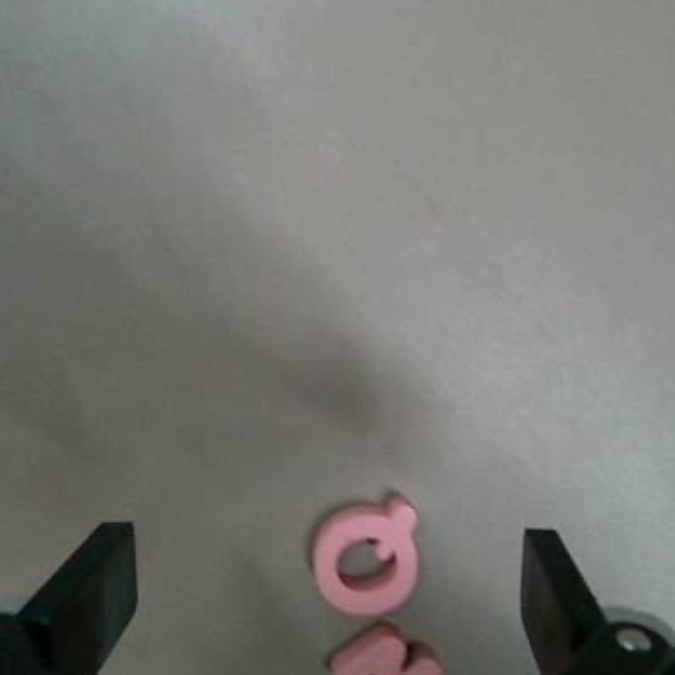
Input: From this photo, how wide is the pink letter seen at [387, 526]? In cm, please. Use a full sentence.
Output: The real width of the pink letter seen at [387, 526] is roughly 3.1 centimetres.
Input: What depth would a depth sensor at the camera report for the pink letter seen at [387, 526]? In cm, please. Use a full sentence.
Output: Looking through the camera, the pink letter seen at [387, 526] is about 19.8 centimetres away.
